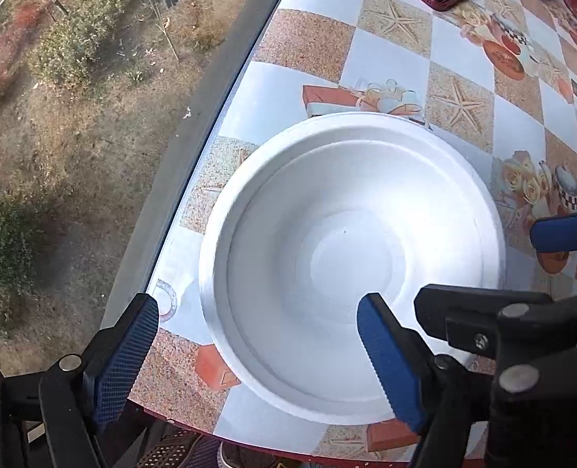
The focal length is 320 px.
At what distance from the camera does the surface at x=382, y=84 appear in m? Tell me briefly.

About 0.203 m.

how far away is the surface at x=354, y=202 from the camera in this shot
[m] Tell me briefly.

Somewhere near 0.171 m.

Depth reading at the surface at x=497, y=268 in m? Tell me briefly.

0.129 m or so.

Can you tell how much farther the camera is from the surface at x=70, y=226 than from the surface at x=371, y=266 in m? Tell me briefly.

About 0.797 m further away.

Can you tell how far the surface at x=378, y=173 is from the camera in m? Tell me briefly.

Maybe 0.156 m.

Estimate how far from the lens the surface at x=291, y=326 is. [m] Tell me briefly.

0.161 m or so.

